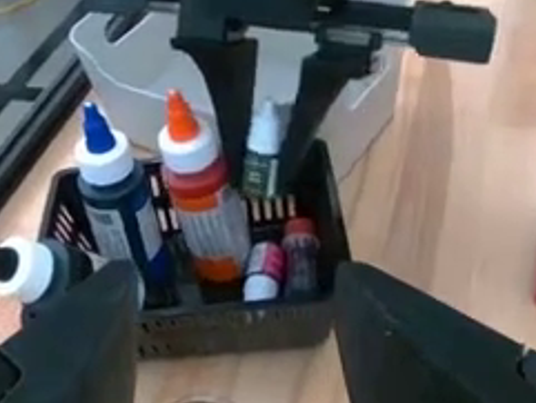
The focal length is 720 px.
Toward the orange-capped bottle near (210, 208): must the blue-capped bottle near (121, 214) shift left or right in the frame?
right
Please state how far the orange-capped bottle near (210, 208) has to travel left/right, up/down and forward/back, in directions relative to the camera, to get to the black slotted bin near (201, 321). Round it.
left by 0 centimeters, down by 5 centimeters and back by 2 centimeters
Would the robot find the blue-capped bottle near (121, 214) narrow enough for its fingers, which open to 7 centimeters? True or false?
true
Does the orange-capped bottle near (210, 208) exceed the width that fits between gripper fingers opened to 6 centimeters? True or false?
false
Picture-wise, does getting the blue-capped bottle near (121, 214) to the black slotted bin near (201, 321) require moving it down or up?
down
